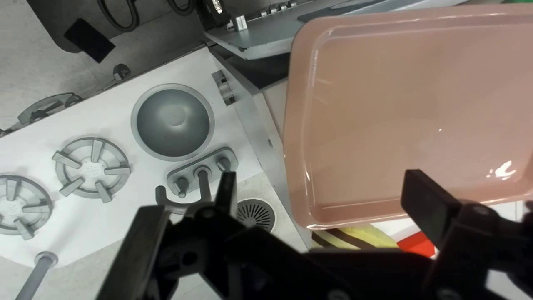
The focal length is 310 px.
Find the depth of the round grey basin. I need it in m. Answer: 0.636 meters
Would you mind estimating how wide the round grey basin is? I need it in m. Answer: 0.159 meters
